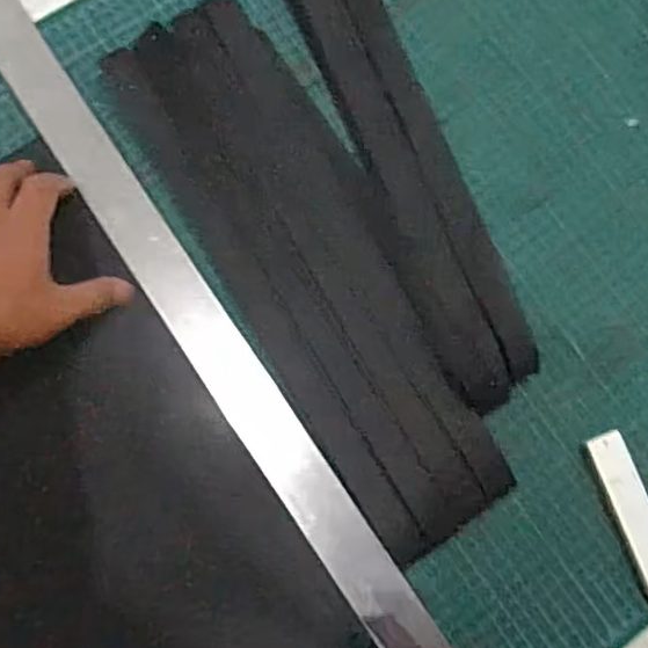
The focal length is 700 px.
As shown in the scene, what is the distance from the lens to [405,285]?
0.48m

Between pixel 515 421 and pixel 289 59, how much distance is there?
311 millimetres

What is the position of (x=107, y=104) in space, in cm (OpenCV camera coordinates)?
(-15.6, -15.9, 51.0)

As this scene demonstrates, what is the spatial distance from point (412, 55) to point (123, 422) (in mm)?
339

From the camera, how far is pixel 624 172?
0.51 metres

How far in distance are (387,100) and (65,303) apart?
26.4cm

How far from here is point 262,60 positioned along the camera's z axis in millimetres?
516

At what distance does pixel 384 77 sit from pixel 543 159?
0.13 metres

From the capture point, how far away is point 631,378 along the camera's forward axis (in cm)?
49.2

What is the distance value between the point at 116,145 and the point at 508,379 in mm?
323

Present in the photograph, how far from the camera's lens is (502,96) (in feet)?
1.67

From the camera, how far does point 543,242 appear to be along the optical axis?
19.66 inches

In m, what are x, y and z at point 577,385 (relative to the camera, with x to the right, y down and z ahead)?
(0.180, 0.043, 0.488)

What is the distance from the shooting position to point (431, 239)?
482 mm

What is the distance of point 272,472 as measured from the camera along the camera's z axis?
1.576 ft

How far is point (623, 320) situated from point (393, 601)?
0.25m

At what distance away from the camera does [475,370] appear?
18.88 inches

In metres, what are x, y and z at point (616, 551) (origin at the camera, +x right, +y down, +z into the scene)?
(0.200, 0.154, 0.477)
